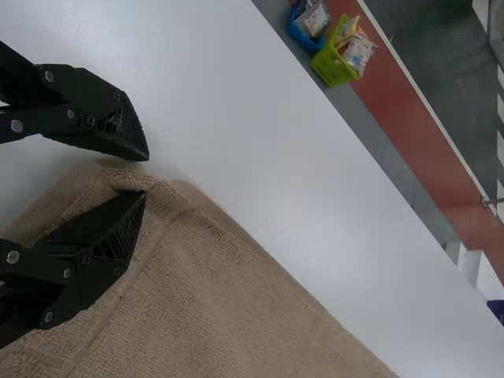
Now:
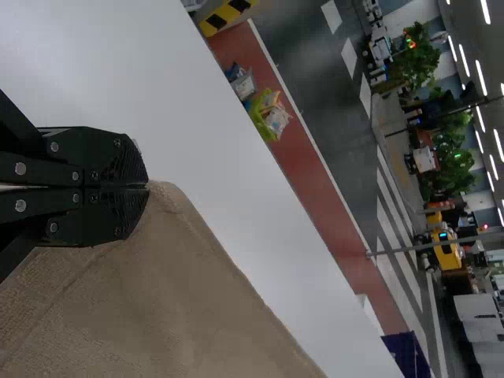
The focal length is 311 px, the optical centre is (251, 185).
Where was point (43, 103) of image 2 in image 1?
out of view
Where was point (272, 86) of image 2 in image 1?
[350, 11]
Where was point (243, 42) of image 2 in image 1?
out of view
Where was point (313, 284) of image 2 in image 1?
[399, 285]
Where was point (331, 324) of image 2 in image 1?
[433, 340]
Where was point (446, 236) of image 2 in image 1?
out of view
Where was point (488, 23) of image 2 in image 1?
out of view
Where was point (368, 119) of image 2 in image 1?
[485, 33]
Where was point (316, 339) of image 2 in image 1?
[407, 369]
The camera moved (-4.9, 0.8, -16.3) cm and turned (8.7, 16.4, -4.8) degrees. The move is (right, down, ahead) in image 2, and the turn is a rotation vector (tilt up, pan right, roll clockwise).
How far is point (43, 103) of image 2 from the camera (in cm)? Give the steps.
Match in image 1: out of view, so can't triangulate
Depth by eye ≈ 23.6 cm
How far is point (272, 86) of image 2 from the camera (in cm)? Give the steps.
Match in image 1: (350, 11)
Lens distortion: small
With the camera's turn undone = (350, 11) rotated by (-8.7, -16.4, 4.8) degrees = (265, 80)
Disparity in x = 265 - 272 = -7 px, too small to triangulate
Depth by eye ≈ 272.5 cm
